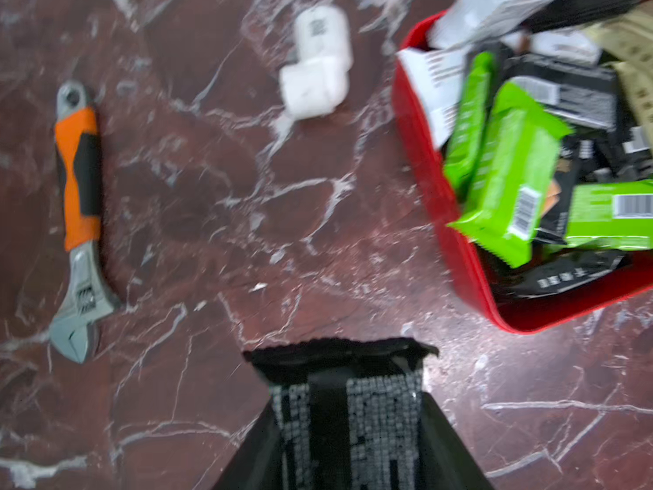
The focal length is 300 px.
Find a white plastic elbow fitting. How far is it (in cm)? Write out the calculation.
Position in the image: (313, 81)
Edges: (288, 65), (352, 57)
Size in pixels = √((352 - 288)² + (65 - 57)²) = 64 px
True size ≈ 4.5 cm
Depth = focal length × true size / size in pixels = 300 × 4.5 / 64 = 21.1 cm
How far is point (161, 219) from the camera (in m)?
0.240
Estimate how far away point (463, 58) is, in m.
0.189
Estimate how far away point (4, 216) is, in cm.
24.5
